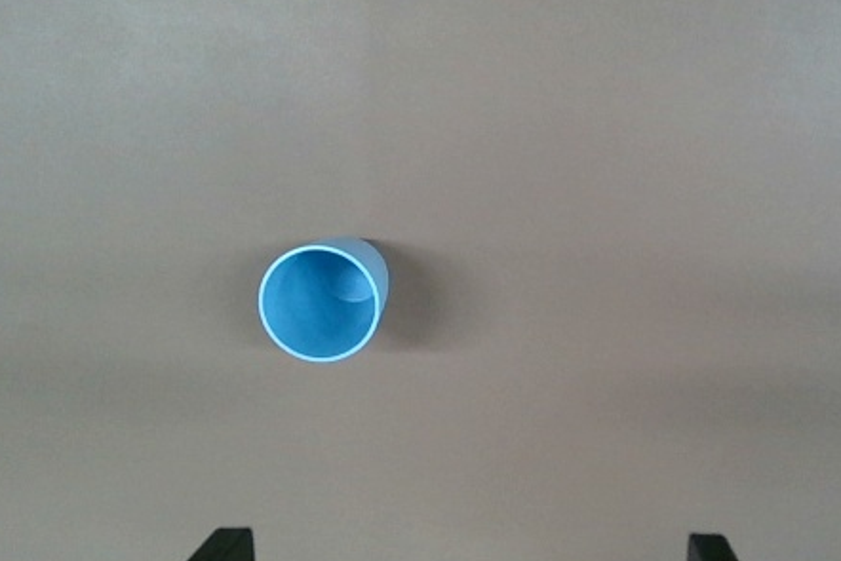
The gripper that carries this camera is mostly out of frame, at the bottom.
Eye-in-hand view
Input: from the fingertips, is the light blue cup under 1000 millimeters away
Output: yes
